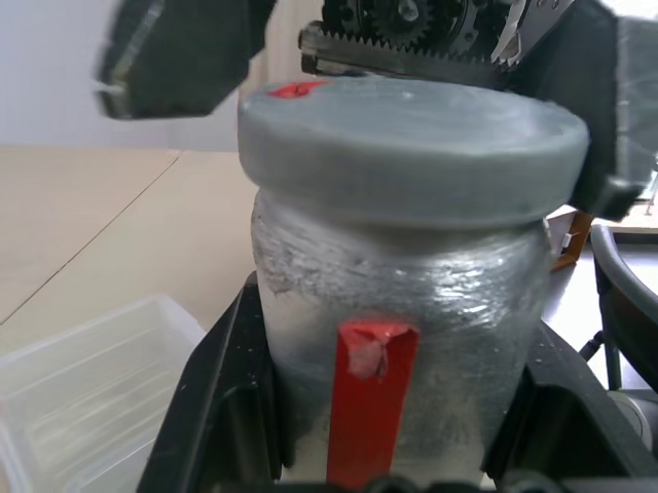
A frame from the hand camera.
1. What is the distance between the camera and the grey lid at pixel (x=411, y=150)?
I'd estimate 50 millimeters.
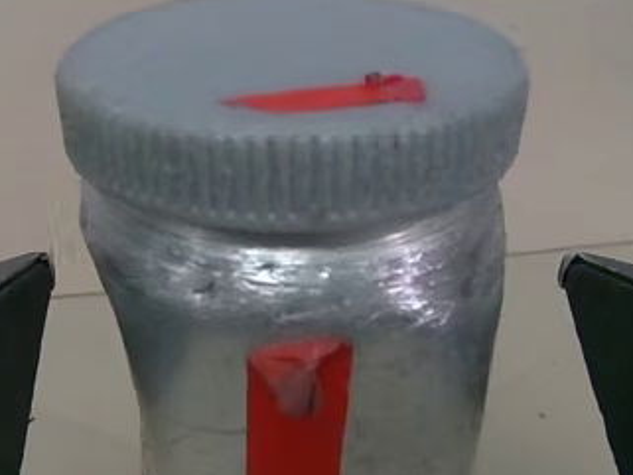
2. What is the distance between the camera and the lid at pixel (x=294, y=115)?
I'd estimate 61 millimeters.
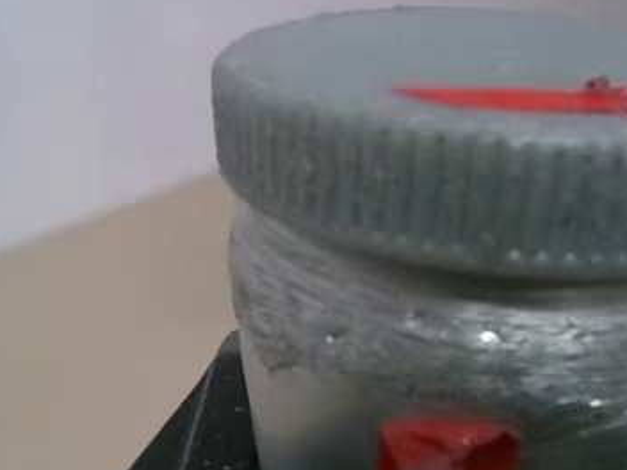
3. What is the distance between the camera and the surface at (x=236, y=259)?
I'd estimate 62 millimeters.
